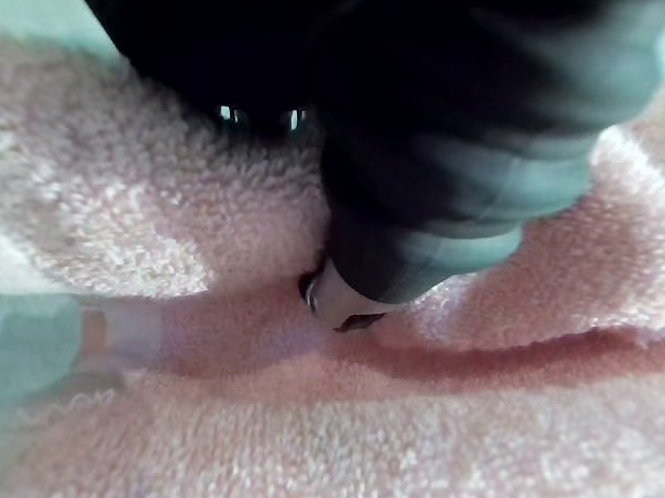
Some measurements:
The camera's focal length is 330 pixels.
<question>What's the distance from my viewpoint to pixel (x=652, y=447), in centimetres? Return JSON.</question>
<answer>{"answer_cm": 7.8}</answer>
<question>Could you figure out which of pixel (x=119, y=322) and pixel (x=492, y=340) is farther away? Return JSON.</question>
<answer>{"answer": "pixel (x=119, y=322)"}</answer>
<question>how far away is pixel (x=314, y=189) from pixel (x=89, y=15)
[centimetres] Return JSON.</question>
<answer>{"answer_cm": 7.4}</answer>
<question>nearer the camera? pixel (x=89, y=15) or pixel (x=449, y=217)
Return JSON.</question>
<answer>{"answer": "pixel (x=449, y=217)"}</answer>
